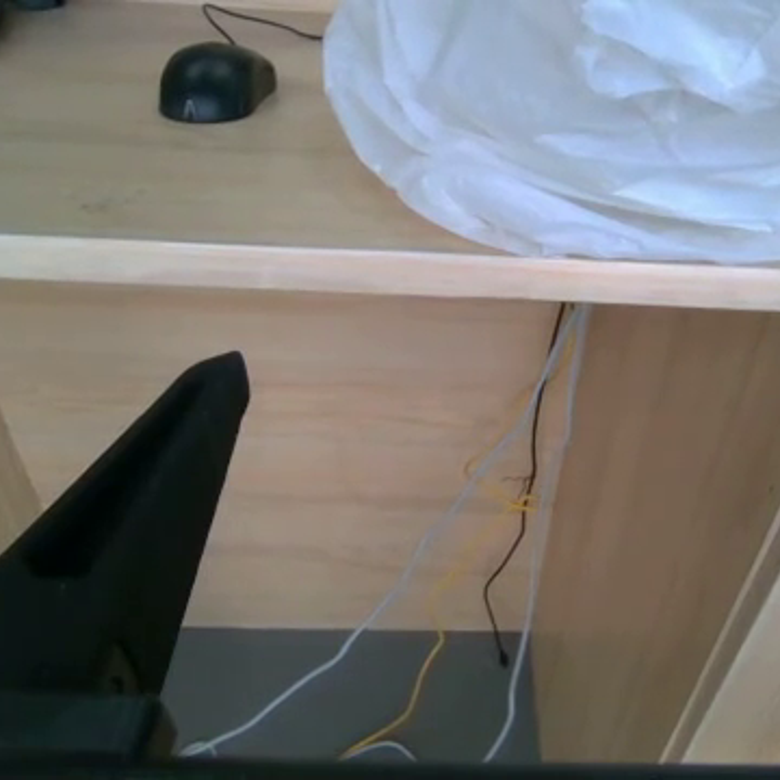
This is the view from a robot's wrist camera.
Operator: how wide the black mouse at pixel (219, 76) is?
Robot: 6.4cm.
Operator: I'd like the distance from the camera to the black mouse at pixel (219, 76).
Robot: 37.5cm.
